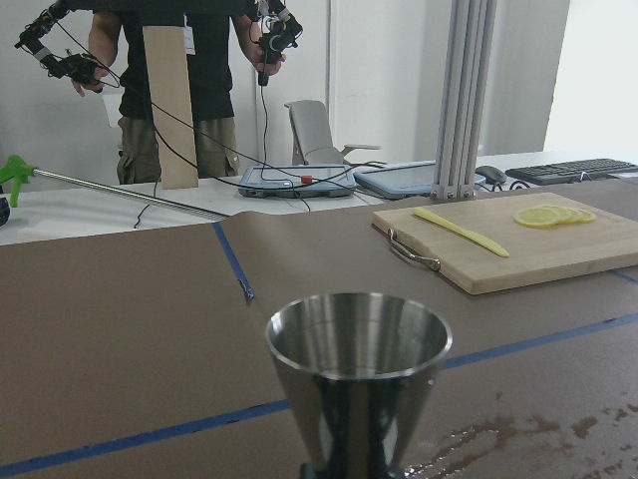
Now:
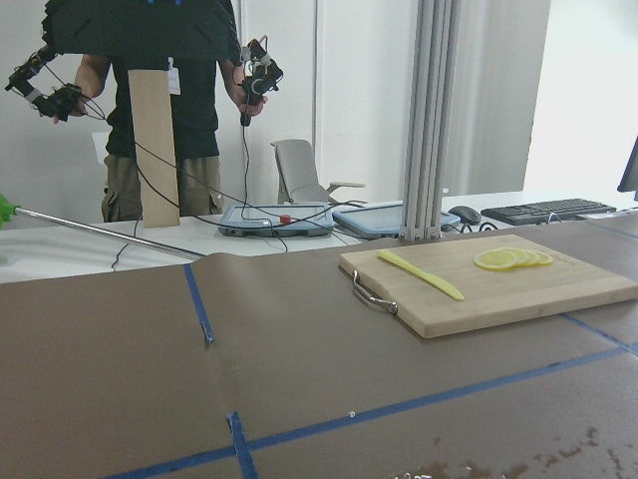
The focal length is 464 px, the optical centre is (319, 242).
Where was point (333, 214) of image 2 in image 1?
[354, 174]
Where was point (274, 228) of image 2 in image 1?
[296, 188]
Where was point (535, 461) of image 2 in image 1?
[604, 415]
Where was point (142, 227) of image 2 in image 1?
[160, 188]
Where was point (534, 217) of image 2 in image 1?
[562, 176]
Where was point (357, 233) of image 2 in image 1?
[379, 193]
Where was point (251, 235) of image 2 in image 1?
[272, 196]
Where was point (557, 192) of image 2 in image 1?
[582, 152]
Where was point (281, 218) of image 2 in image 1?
[302, 178]
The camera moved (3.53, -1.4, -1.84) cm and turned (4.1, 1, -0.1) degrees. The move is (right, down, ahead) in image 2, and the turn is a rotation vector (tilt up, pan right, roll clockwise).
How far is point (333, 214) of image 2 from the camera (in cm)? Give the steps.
Same point in image 1: (354, 174)
Lens distortion: small
With the camera's turn undone = (354, 174) rotated by (-4.1, -1, 0.1) degrees = (346, 208)
Shift in x = 346 - 333 = 13 px
Pixels from centre = 346 - 319 = 27 px
Depth = (focal length · move right - pixels from centre · move ahead) / shift = (464 · 3.53 - 27 · (-1.84)) / 13 = (1637.92 - (-49.68)) / 13 = 1687.6 / 13 = 129.8 cm
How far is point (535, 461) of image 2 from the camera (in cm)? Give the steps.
Same point in image 1: (604, 415)
Lens distortion: small
With the camera's turn undone = (604, 415) rotated by (-4.1, -1, 0.1) degrees = (601, 452)
Shift in x = 601 - 535 = 66 px
Pixels from centre = 601 - 319 = 282 px
Depth = (focal length · move right - pixels from centre · move ahead) / shift = (464 · 3.53 - 282 · (-1.84)) / 66 = (1637.92 - (-518.88)) / 66 = 2156.8 / 66 = 32.7 cm
